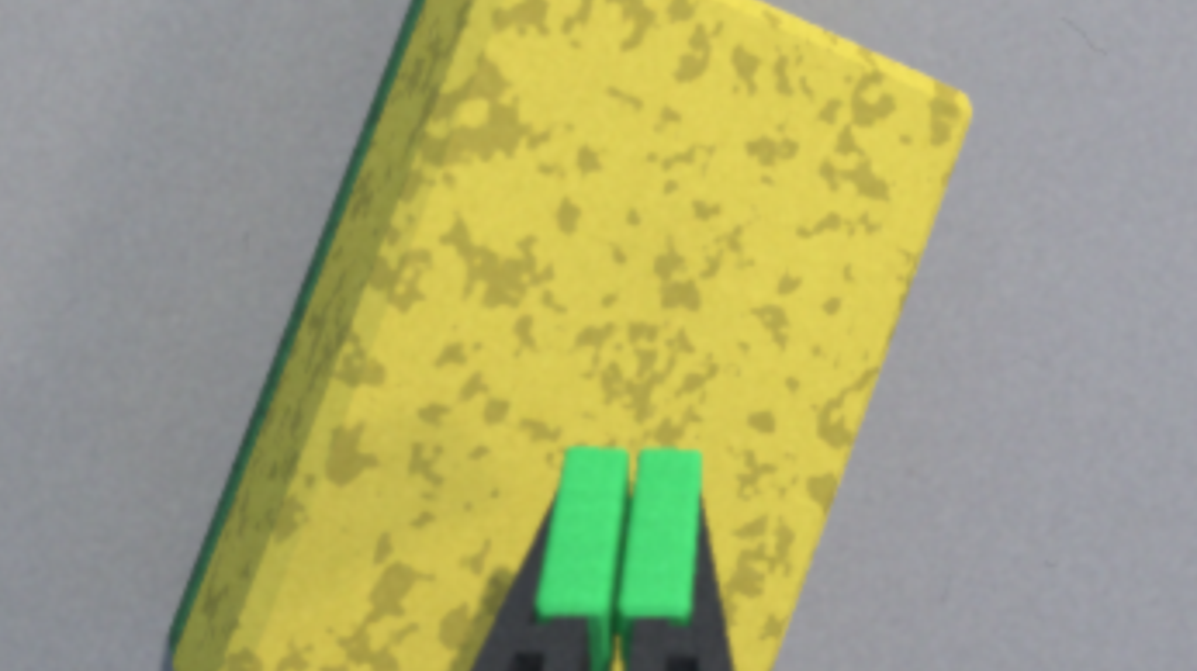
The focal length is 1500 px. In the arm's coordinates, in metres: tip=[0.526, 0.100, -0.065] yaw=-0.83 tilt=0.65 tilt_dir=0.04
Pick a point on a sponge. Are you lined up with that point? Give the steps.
Sponge: at (537, 302)
Spot straight below the gripper: (583, 439)
Error right in the picture ≈ -0.004 m
Error up in the picture ≈ 0.013 m
Picture right, in the arm's axes = (cos(yaw), sin(yaw)) = (cos(-0.83), sin(-0.83)) = (0.675, -0.738)
Picture up, in the arm's axes = (-sin(yaw), cos(yaw)) = (0.738, 0.675)
Move = error right * picture right + error up * picture up = -0.004 * (0.675, -0.738) + 0.013 * (0.738, 0.675) = (0.007, 0.012) m
Target = tip + move = (0.526, 0.100) + (0.007, 0.012) = (0.533, 0.112) m
Distance to move = sqrt(0.007^2 + 0.012^2) = 0.014 m
Lined up (within 0.02 m)? 0.014 < 0.02, so yes
